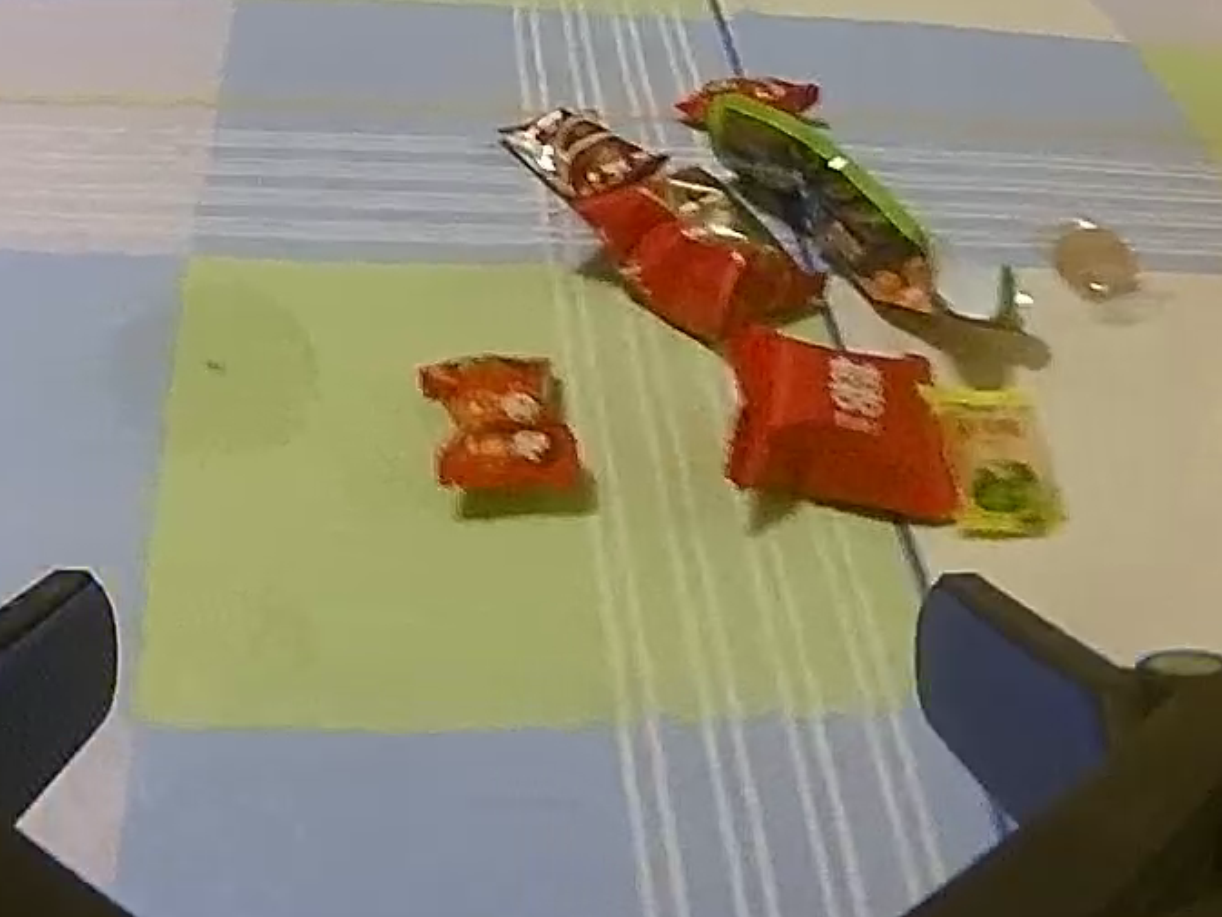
If a wiper moved leftward across the whole photo, which would it pass later, the small red packet at column 503, row 431 or the green wrapper?
1. the small red packet 2. the green wrapper
=> 1
If I'm looking into the lens and want the small red packet at column 503, row 431 moved next to the big red packet at column 836, row 425, do I move it to my right or left?
1. left 2. right
=> 1
Starting from the middle of the photo, should the arm slide right or left to avoid the big red packet at column 836, row 425?
1. right 2. left
=> 2
Of the two sideways gaps around the green wrapper, is the gap to the left border the larger one?
1. no 2. yes
=> 2
